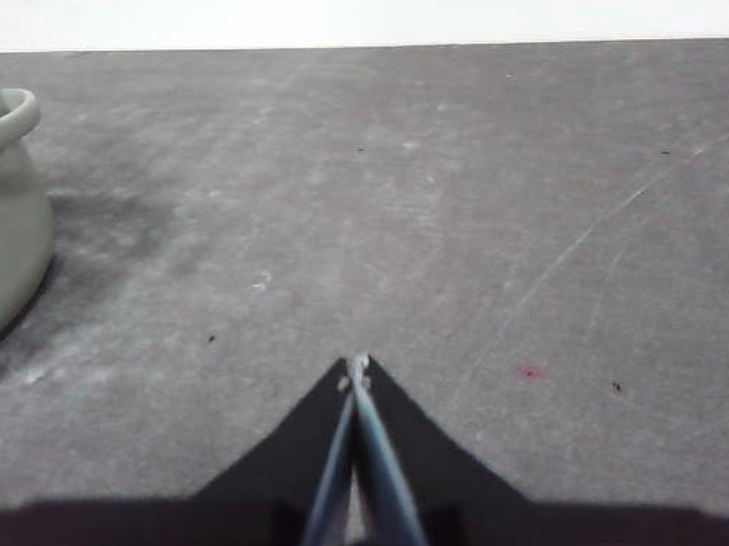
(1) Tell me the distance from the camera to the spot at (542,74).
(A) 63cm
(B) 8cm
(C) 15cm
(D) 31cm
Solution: A
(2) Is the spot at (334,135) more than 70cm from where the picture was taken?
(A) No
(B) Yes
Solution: A
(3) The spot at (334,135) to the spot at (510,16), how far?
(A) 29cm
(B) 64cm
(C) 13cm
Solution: A
